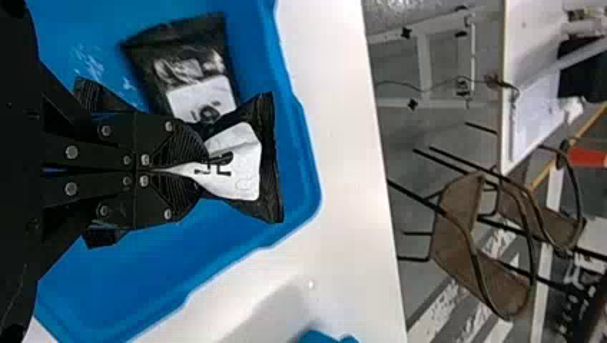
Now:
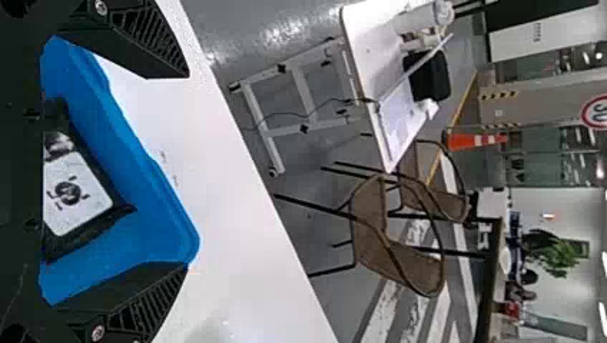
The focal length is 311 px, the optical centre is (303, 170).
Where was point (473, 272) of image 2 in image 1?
[548, 303]
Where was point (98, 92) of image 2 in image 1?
[263, 11]
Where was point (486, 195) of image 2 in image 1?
[597, 226]
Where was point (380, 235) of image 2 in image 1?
[468, 238]
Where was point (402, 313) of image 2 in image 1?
[456, 321]
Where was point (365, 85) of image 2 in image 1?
[508, 66]
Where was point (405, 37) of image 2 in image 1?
[572, 15]
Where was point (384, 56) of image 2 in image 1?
[539, 35]
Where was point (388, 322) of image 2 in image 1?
[439, 324]
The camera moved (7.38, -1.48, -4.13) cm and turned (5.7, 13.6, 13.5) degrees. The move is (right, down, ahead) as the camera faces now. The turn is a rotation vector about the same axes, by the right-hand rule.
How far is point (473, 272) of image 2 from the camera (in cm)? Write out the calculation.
In image 1: (548, 303)
Lens distortion: small
Corrected for the turn = (548, 303) rotated by (-5.7, -13.6, -13.5) degrees = (476, 271)
Disparity in x = 476 - 473 = 3 px, too small to triangulate
Depth by eye ≈ 601.4 cm
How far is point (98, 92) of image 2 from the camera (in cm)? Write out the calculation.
In image 1: (263, 11)
Lens distortion: small
Corrected for the turn = (263, 11) rotated by (-5.7, -13.6, -13.5) degrees = (154, 61)
Disparity in x = 154 - 98 = 56 px
Pixels from centre = 154 - 303 = -149 px
Depth = (focal length · move right - pixels from centre · move ahead) / disparity = (311 · 7.38 - (-149) · (-4.13)) / 56 = (2295.18 - 615.37) / 56 = 1679.81 / 56 = 30.0 cm
